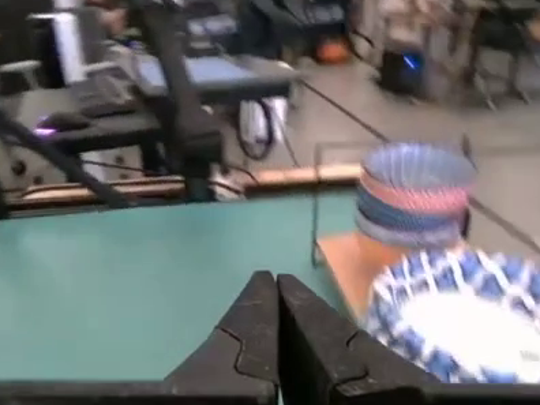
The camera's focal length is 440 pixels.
- Work out how far the spot at 398,49 is from the camera's viewpoint. Use meters. Round it. Digits only.
= 5.5
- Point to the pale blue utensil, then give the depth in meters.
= not visible
- Measure how far the spot at 400,63 and the spot at 296,236 are from each other. Use meters. Round it. Digits only.
= 5.2
- Locate the wider white blue-rimmed bowls with one point.
= 488,319
